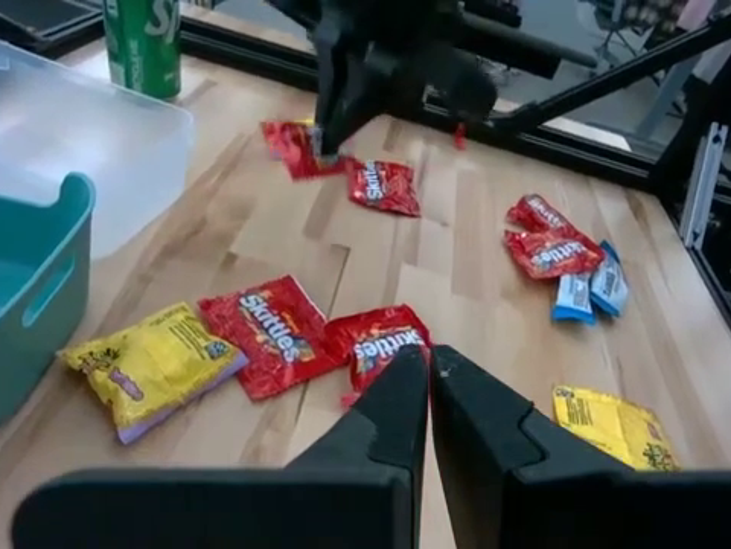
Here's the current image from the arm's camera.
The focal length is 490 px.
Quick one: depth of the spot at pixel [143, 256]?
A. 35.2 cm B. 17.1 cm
A
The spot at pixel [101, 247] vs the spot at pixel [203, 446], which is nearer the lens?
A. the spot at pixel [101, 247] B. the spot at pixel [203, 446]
B
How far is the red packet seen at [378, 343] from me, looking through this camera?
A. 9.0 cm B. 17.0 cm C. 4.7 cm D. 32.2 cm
D
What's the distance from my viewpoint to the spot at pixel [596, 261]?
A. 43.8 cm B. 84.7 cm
A
